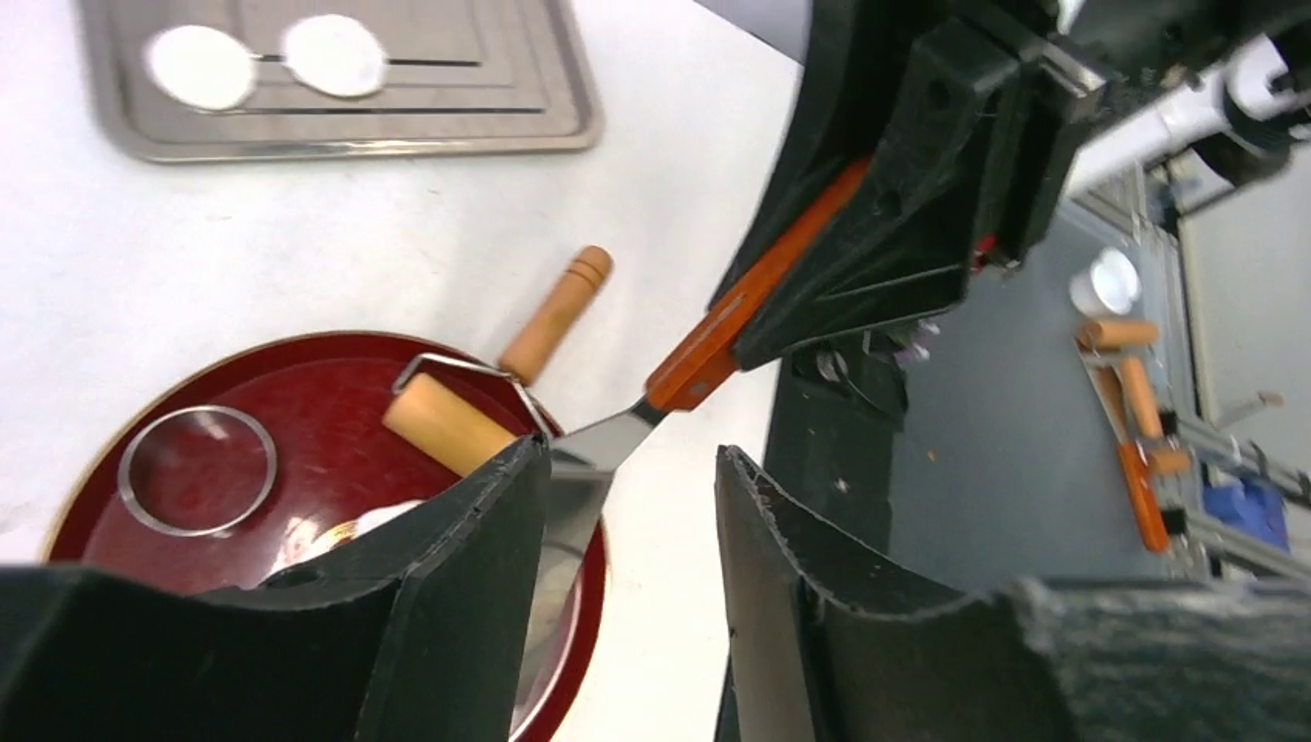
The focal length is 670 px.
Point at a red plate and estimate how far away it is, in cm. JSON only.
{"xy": [306, 382], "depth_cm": 42.2}
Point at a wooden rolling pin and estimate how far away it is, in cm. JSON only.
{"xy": [444, 425], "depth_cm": 41.3}
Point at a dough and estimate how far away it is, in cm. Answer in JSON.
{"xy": [334, 54], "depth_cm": 49.1}
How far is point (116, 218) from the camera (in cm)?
40.8
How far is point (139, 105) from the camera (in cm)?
42.8
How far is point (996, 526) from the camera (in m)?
0.632
